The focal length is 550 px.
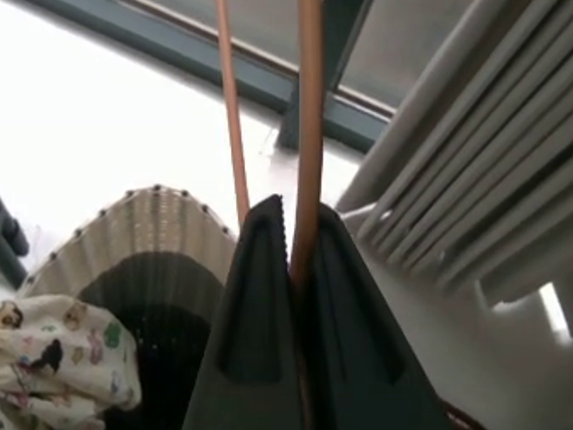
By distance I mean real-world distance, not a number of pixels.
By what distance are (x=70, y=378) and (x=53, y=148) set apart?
68.4 centimetres

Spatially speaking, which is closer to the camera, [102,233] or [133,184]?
[102,233]

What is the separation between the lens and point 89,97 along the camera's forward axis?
1239 mm

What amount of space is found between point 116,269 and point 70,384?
19.1cm

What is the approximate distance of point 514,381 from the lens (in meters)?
1.151

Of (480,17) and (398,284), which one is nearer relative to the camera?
(480,17)

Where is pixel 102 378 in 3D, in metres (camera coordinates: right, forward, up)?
(-0.243, 0.706, -0.216)

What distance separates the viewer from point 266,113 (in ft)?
4.316

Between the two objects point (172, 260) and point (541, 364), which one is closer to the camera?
point (172, 260)

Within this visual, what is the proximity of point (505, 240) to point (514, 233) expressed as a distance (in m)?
0.031

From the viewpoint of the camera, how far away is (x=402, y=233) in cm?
109.7

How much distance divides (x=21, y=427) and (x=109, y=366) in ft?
0.553

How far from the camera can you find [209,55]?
1296 millimetres

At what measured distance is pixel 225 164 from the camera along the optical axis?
4.080ft

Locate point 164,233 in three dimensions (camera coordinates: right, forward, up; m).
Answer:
(-0.176, 0.780, -0.027)

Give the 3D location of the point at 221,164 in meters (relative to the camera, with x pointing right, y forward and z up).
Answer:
(-0.148, 1.243, 0.115)

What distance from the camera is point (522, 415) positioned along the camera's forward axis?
1.125 metres

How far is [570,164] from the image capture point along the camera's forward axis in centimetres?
78.7

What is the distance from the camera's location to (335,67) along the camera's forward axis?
3.350 feet

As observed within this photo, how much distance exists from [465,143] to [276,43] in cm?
55.7

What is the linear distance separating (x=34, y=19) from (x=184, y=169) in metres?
0.542
